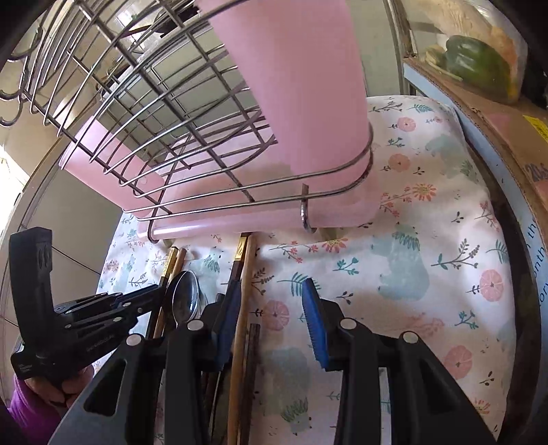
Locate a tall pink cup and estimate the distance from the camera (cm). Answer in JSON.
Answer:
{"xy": [301, 86], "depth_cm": 6.8}

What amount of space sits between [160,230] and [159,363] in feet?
0.535

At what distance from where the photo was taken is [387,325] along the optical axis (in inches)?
4.30

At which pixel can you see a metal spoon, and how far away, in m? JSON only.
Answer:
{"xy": [185, 298], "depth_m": 0.171}

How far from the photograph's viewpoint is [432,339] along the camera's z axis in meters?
0.089

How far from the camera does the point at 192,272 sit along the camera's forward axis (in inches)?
7.19

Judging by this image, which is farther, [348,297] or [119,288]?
[119,288]

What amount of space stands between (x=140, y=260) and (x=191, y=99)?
0.821 m

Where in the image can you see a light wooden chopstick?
[245,291]

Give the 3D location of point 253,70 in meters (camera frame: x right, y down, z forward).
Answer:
(-0.008, -0.066, 0.066)

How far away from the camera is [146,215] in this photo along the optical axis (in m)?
0.210

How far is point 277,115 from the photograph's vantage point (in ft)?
0.289

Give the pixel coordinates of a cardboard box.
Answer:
(497, 137)

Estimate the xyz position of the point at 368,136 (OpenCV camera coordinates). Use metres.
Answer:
(0.054, -0.056, 0.102)

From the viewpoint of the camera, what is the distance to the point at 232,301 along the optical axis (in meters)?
0.100

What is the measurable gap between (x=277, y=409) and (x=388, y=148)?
0.235 metres

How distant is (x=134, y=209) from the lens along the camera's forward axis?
0.197 m

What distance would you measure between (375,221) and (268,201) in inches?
3.21

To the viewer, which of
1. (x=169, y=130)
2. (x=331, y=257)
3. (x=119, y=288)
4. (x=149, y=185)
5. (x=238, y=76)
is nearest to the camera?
(x=169, y=130)

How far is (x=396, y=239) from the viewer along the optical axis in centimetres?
13.3

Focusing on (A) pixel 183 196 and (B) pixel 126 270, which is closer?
(A) pixel 183 196
